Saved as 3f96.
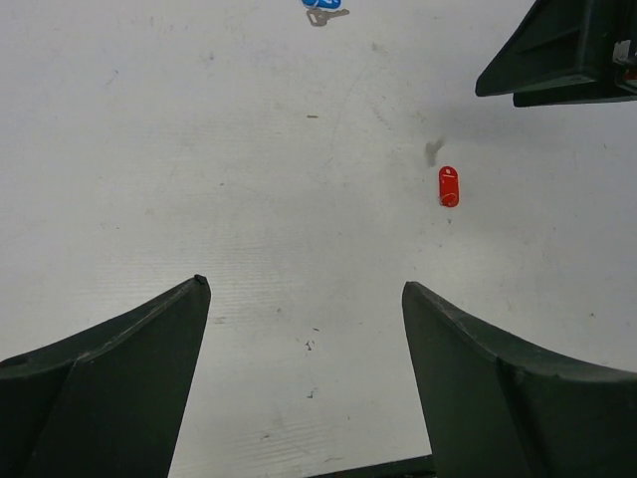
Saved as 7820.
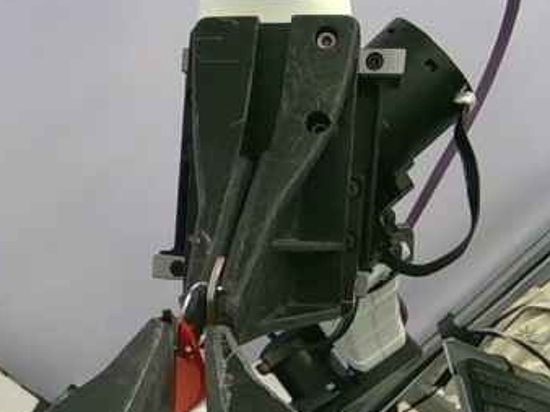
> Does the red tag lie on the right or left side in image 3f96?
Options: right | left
right
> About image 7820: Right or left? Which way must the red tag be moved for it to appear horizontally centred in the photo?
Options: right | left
right
